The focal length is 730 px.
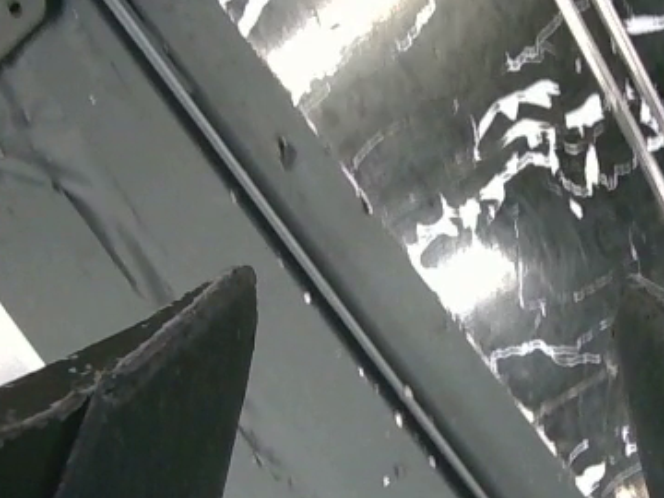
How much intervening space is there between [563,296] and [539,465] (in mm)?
72

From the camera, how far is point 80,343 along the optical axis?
335mm

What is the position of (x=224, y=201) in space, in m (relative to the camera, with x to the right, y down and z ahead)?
(-0.043, -0.020, 0.304)

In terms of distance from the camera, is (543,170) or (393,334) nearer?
(543,170)

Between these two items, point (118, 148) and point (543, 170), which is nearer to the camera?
point (543, 170)

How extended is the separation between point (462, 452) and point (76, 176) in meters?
0.20

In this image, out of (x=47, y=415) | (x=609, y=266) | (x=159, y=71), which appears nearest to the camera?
(x=47, y=415)

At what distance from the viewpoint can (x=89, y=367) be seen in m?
0.10

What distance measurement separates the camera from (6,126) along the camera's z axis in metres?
0.33

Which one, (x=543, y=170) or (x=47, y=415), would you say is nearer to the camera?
(x=47, y=415)

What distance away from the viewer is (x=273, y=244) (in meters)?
0.30

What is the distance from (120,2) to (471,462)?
0.784ft

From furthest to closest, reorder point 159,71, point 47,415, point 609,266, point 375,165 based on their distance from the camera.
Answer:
point 159,71, point 375,165, point 609,266, point 47,415

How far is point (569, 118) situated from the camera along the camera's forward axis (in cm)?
25.6

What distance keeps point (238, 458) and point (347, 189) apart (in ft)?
0.41

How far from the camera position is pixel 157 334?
0.11 metres

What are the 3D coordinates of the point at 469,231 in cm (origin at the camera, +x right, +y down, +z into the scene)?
(5.3, -0.7, 27.6)

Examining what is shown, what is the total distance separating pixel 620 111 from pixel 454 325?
0.10m

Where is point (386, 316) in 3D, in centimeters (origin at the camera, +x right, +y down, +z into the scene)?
(2.3, 2.7, 29.7)

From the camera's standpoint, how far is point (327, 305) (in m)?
0.30

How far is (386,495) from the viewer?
0.31 m

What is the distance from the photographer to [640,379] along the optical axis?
124mm

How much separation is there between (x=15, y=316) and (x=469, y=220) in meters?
0.21
